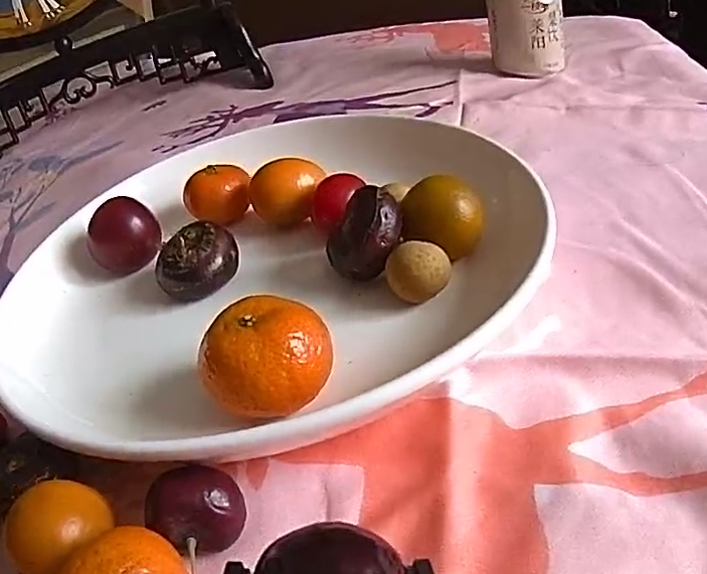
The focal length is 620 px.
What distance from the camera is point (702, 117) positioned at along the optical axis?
1.235ft

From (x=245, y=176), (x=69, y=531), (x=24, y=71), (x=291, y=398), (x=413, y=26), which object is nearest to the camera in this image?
(x=69, y=531)

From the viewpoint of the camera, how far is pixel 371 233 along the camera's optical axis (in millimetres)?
250

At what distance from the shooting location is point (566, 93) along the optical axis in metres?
0.419

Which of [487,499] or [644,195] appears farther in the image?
[644,195]

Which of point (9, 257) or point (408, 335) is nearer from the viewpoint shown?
point (408, 335)

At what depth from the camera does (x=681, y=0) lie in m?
2.687

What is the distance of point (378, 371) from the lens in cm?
22.3

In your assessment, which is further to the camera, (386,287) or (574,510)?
(386,287)

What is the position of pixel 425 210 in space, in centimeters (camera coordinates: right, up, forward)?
(3.0, 3.2, 25.6)

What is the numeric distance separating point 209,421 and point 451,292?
0.358 ft

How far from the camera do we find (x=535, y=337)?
22.9 centimetres

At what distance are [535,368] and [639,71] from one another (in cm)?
39.2

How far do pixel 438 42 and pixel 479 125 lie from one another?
11.11 inches

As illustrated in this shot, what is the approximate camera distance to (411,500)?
0.180m

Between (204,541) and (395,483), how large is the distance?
0.204 feet

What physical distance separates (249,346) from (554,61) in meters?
0.430

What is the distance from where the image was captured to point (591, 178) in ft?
1.078

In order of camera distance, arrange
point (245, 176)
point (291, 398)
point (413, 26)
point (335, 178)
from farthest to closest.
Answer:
point (413, 26) > point (245, 176) > point (335, 178) > point (291, 398)

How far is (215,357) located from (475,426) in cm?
8.8

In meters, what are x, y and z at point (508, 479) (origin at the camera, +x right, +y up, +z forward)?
(0.048, -0.058, 0.180)

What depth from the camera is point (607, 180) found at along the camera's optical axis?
0.324 meters

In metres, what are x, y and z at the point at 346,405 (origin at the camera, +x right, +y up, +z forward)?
(-0.002, -0.033, 0.170)
